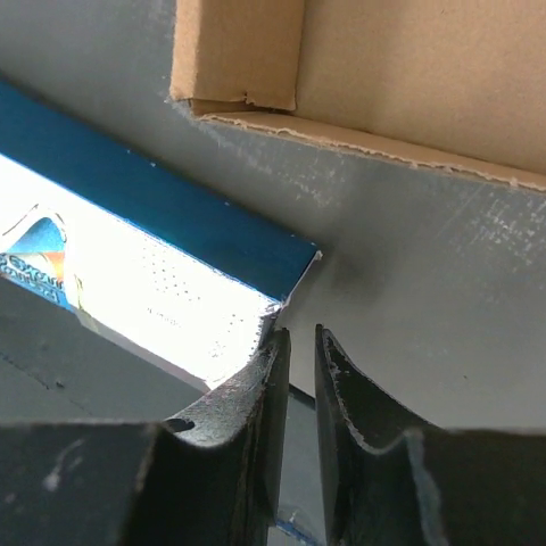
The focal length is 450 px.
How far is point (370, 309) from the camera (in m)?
0.160
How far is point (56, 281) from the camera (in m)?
0.131
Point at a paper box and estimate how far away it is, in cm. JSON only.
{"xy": [168, 270], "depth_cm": 12.0}
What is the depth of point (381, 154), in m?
0.085
